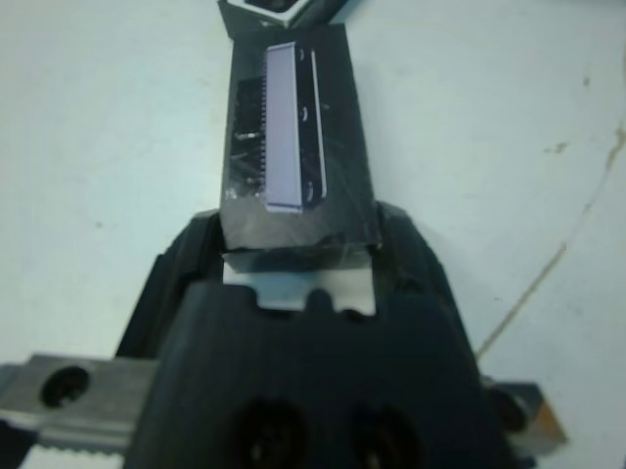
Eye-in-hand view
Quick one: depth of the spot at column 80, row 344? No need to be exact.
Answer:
12 cm
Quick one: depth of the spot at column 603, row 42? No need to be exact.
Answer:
15 cm
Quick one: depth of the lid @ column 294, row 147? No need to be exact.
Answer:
11 cm
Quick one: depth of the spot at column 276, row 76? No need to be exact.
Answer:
12 cm
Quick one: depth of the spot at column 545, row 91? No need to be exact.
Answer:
14 cm
